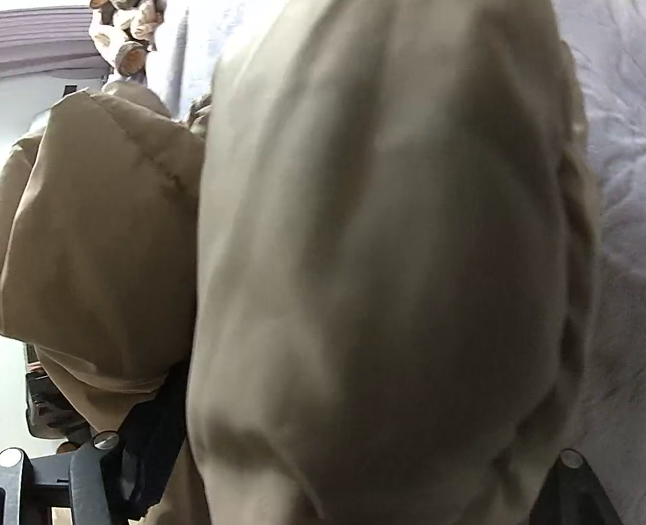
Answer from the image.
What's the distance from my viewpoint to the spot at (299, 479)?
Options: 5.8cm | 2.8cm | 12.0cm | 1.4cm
5.8cm
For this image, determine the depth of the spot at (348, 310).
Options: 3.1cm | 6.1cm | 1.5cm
6.1cm
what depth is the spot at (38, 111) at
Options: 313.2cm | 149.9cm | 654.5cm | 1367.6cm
149.9cm
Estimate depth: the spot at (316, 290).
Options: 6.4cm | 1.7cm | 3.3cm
6.4cm
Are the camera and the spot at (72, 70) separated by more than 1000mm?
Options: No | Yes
Yes
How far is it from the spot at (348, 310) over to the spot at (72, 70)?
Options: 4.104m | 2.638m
2.638m
